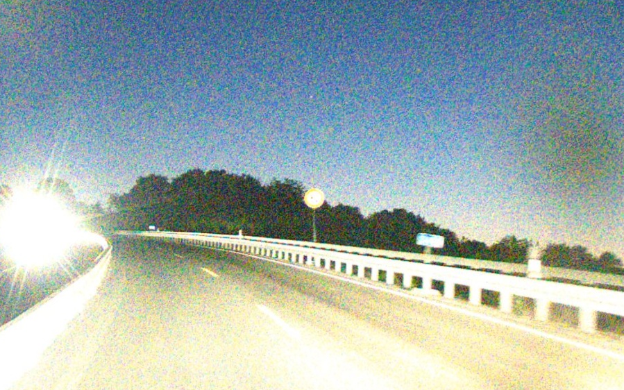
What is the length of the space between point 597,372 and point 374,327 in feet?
17.2

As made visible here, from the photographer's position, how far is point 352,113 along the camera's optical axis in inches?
1786

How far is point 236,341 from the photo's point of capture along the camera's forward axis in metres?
14.5

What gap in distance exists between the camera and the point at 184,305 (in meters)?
20.6

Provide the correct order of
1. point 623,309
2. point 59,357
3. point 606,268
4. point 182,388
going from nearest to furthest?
1. point 182,388
2. point 59,357
3. point 623,309
4. point 606,268

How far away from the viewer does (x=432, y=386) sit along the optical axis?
10844 mm

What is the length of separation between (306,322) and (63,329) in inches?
162

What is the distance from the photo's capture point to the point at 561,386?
36.5ft

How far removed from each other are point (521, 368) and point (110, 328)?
6.40 m

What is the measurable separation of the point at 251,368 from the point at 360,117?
33934 millimetres

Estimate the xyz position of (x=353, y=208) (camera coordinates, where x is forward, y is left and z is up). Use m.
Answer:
(45.46, -1.66, -0.52)

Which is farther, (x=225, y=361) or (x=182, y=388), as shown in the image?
(x=225, y=361)

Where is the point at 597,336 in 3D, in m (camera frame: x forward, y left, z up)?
(16.21, -4.02, -1.92)

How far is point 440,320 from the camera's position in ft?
60.3

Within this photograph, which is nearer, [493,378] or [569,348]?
[493,378]

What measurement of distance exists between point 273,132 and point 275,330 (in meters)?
29.7

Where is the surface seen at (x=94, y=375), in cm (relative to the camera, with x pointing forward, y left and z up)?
(1114, 220, -173)

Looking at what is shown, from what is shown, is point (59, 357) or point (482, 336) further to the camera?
point (482, 336)

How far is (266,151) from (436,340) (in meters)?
30.5

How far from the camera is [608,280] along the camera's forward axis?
16848 millimetres

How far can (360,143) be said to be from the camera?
45583 mm

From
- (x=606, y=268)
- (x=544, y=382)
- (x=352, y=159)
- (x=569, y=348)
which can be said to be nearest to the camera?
(x=544, y=382)

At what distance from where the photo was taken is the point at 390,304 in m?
21.9
